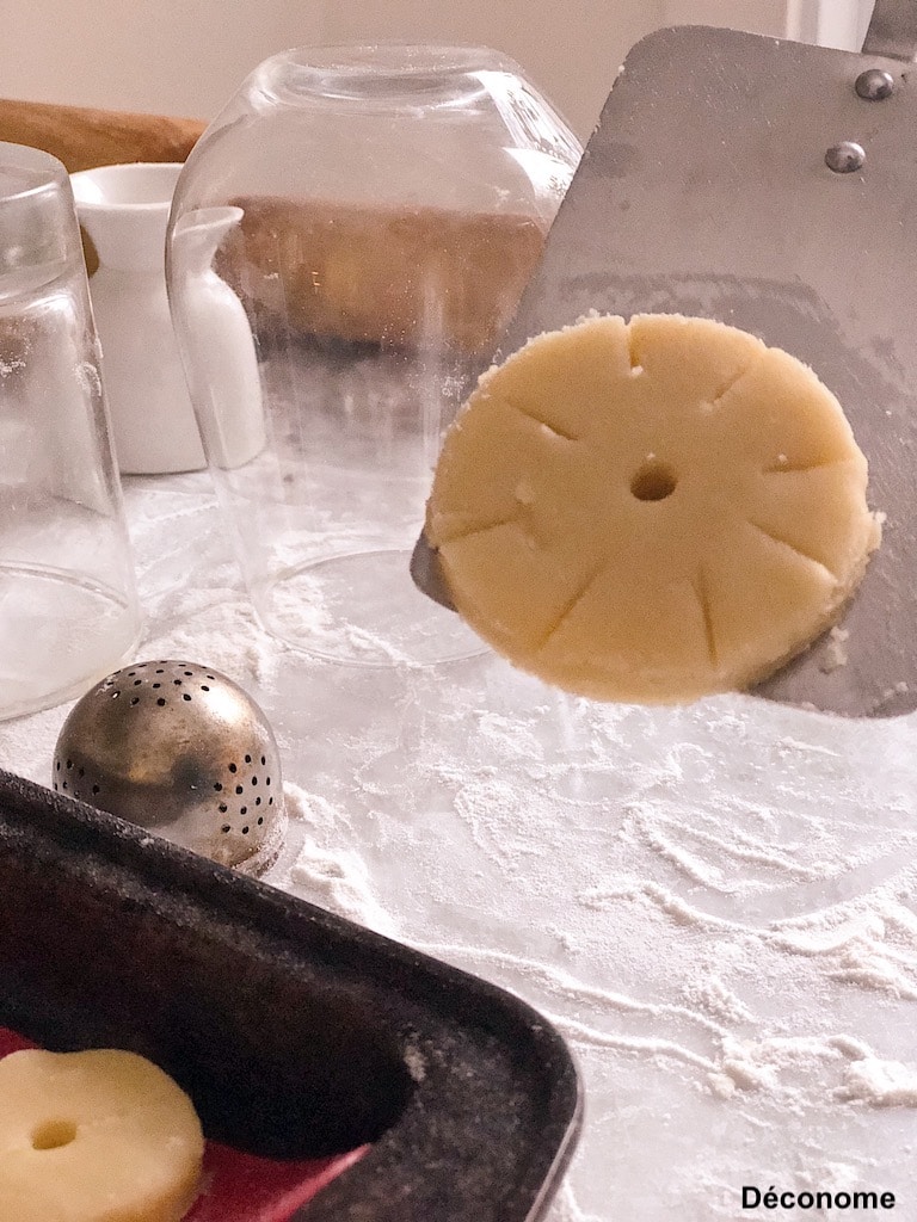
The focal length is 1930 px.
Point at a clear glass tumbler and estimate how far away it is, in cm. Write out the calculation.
Pixel: (352, 314)
Edge pixels: (303, 647), (397, 45)
Span in pixels = √((397 - 303)² + (647 - 45)²) = 609 px
Physical span ≈ 12.5 cm
Distance from the camera = focal length · physical span / span in pixels = 1930 · 12.5 / 609 = 39.6 cm
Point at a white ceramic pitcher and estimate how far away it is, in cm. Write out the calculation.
Pixel: (137, 316)
Edge pixels: (117, 165), (157, 473)
Span in pixels = √((157 - 117)² + (473 - 165)²) = 311 px
Physical span ≈ 7.2 cm
Distance from the camera = focal length · physical span / span in pixels = 1930 · 7.2 / 311 = 44.7 cm
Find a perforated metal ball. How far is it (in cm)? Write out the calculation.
Pixel: (179, 760)
Edge pixels: (77, 704), (284, 821)
Span in pixels = √((284 - 77)² + (821 - 704)²) = 238 px
Physical span ≈ 4.0 cm
Distance from the camera = focal length · physical span / span in pixels = 1930 · 4.0 / 238 = 32.4 cm
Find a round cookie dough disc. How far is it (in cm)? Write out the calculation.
Pixel: (650, 508)
Edge pixels: (429, 508), (869, 512)
Span in pixels = √((869 - 429)² + (512 - 508)²) = 440 px
Physical span ≈ 6.9 cm
Distance from the camera = focal length · physical span / span in pixels = 1930 · 6.9 / 440 = 30.3 cm
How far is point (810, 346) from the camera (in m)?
0.322
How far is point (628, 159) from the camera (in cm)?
33.5
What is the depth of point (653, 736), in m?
0.368
